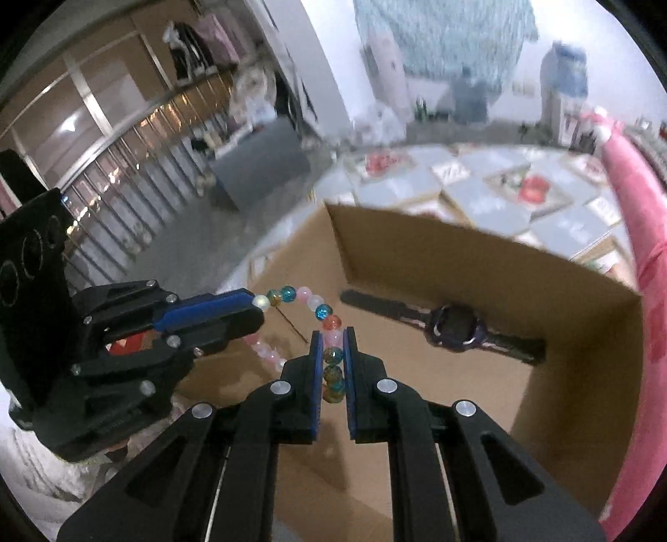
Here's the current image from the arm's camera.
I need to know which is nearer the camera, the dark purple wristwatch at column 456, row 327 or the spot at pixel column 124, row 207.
dark purple wristwatch at column 456, row 327
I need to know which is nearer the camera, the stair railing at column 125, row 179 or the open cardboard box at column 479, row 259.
open cardboard box
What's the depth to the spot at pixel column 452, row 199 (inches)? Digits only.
14.3
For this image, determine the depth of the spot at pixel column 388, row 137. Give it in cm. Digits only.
153.4
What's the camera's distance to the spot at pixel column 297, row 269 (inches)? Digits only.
9.9
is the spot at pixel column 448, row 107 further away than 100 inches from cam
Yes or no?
No
